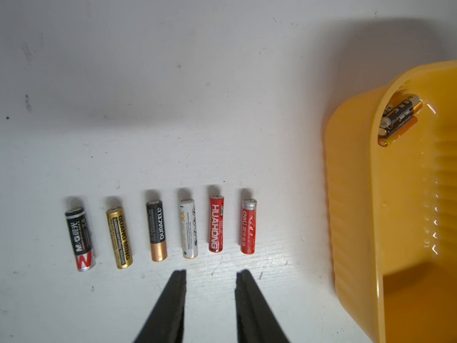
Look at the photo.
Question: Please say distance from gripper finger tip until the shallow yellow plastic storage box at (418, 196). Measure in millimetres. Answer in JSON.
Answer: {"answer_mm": 273}

